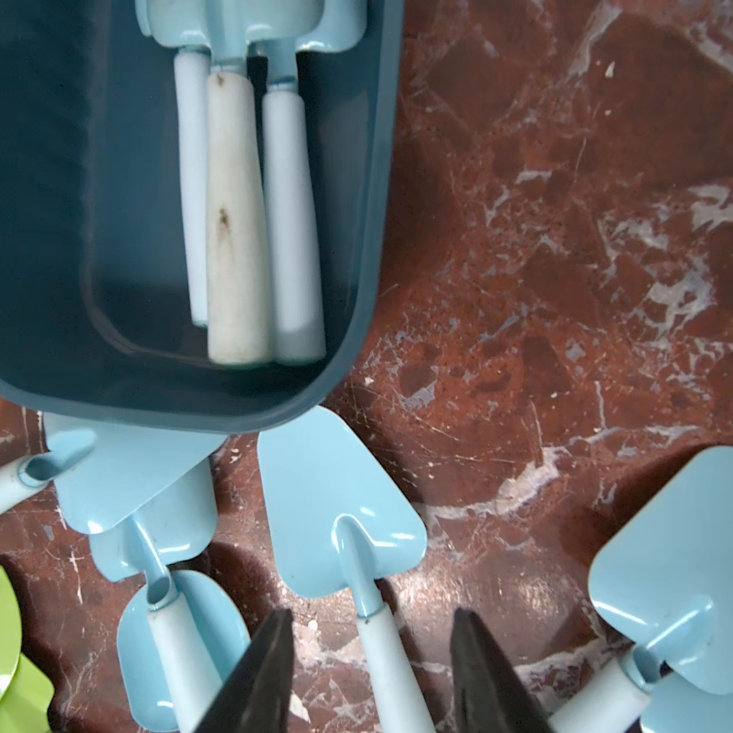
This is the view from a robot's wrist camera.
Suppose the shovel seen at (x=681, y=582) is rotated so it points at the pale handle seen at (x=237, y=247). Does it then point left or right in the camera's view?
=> Left.
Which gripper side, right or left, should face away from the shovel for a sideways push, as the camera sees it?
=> Left.
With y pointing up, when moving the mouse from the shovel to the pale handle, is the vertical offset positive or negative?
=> Positive.
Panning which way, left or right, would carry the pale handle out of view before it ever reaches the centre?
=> Right.
